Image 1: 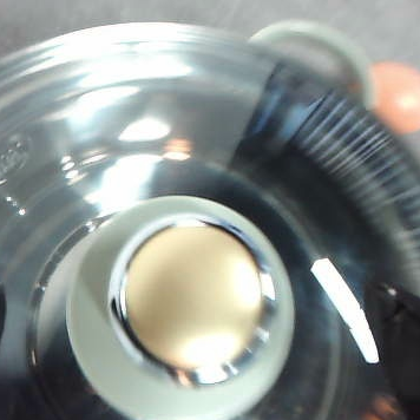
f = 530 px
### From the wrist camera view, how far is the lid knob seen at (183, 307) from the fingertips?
14 mm

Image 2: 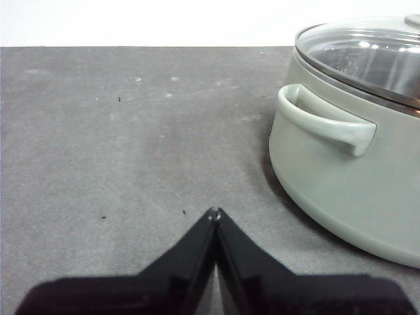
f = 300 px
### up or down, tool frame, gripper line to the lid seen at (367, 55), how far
Up by 62 mm

